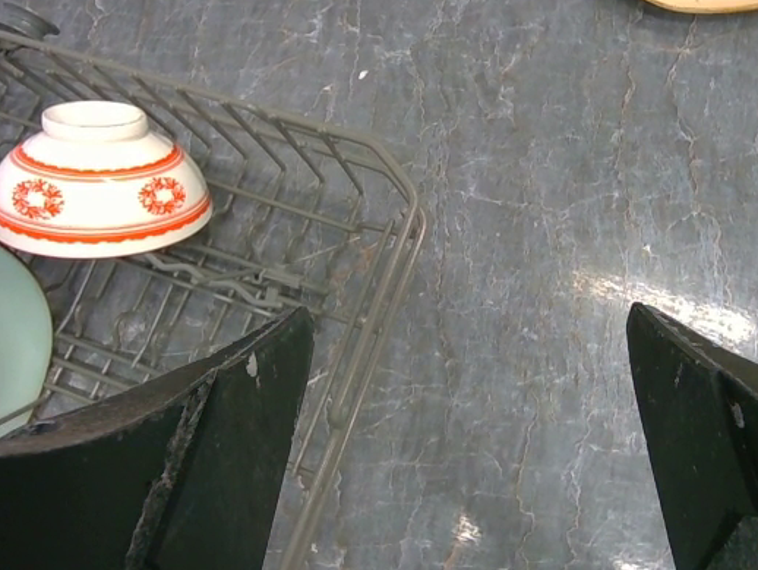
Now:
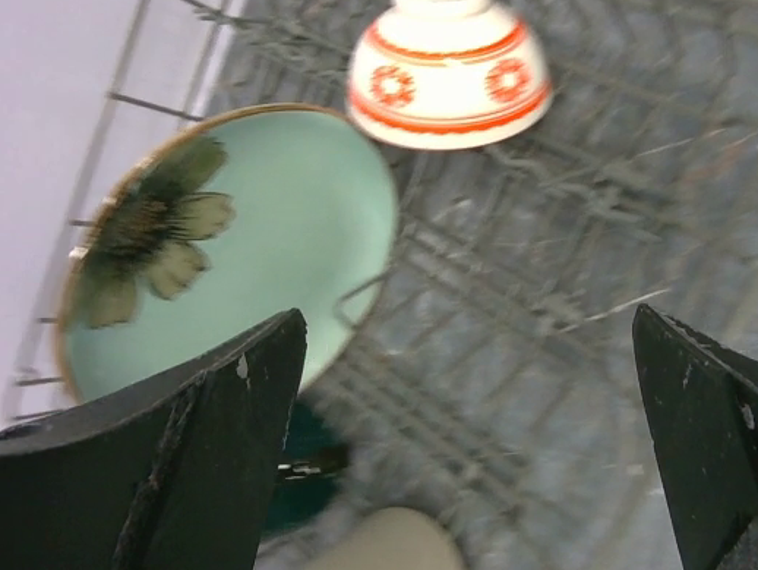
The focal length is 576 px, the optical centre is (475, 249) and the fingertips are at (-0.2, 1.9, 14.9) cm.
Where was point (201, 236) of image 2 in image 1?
out of view
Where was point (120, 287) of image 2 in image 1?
out of view
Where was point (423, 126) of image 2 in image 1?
[73, 236]
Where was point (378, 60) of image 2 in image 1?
[21, 176]
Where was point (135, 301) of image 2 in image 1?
out of view
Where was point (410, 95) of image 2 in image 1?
[57, 208]
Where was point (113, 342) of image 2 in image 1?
out of view
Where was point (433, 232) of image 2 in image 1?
[97, 350]
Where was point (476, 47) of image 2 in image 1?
[130, 166]
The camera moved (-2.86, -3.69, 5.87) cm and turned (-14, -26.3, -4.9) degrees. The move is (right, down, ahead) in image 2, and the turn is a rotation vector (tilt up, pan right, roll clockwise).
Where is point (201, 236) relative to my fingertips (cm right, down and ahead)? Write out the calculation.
In image 1: out of view, so can't triangulate
Depth ≈ 28.1 cm
Right of the camera = (x − centre x) × depth / focal length = (201 − 475) × 28.1 / 576 = -13.4 cm
Down from the camera = (y − centre y) × depth / focal length = (236 − 249) × 28.1 / 576 = -0.6 cm
From the fingertips = (right, down, depth) − fingertips = (-13.4, -0.6, 28.1) − (-0.2, 1.9, 14.9) = (-13.2, -2.5, 13.2) cm
Between the fingers? no
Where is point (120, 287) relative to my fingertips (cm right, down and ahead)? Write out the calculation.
In image 1: out of view, so can't triangulate
Depth ≈ 25.5 cm
Right of the camera ≈ -15.9 cm
Down from the camera ≈ 1.7 cm
From the fingertips = (right, down, depth) − fingertips = (-15.9, 1.7, 25.5) − (-0.2, 1.9, 14.9) = (-15.7, -0.2, 10.6) cm
Between the fingers? no
